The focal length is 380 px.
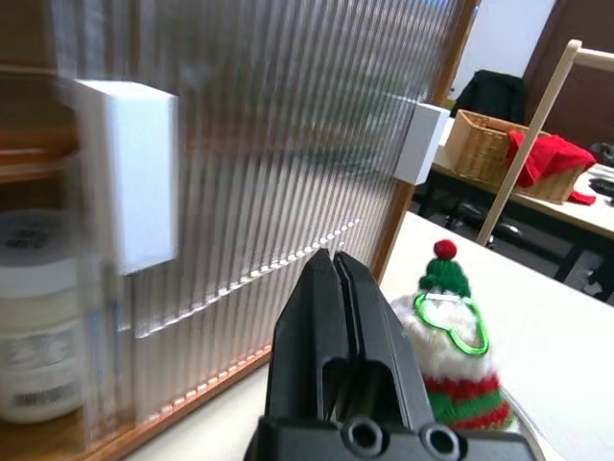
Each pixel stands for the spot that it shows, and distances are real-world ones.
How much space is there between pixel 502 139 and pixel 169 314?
0.848 metres

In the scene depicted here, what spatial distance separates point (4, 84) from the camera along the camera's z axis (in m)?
0.098

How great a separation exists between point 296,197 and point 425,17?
131 mm

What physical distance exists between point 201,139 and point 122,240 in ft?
0.182

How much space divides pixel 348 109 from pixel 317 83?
0.107 feet

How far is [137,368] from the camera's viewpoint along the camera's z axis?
17.0 cm

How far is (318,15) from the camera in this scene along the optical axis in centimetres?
15.7

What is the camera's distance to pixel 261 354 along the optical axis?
249 mm

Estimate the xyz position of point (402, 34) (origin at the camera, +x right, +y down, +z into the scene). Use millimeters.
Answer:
(53, -110, 208)

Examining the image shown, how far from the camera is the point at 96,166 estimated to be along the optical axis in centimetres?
9.8

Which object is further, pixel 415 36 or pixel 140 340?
pixel 415 36

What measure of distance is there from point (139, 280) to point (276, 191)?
0.248 feet

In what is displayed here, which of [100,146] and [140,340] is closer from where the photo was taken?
[100,146]

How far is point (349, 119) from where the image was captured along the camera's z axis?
20.7 centimetres

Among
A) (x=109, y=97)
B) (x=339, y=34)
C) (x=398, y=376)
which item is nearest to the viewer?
(x=398, y=376)

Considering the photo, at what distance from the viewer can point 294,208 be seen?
20.6 centimetres

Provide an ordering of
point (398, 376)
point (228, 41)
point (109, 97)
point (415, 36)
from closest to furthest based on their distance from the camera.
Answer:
1. point (398, 376)
2. point (109, 97)
3. point (228, 41)
4. point (415, 36)

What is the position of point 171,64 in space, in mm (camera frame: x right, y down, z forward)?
(-43, -53, 120)

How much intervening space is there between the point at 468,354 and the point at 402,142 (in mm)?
151

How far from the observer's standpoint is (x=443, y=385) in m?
0.192

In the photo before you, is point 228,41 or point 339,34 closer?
point 228,41

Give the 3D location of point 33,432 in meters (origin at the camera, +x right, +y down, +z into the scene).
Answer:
(-0.124, 0.091, 0.169)

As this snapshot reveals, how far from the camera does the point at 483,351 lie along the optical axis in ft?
0.613
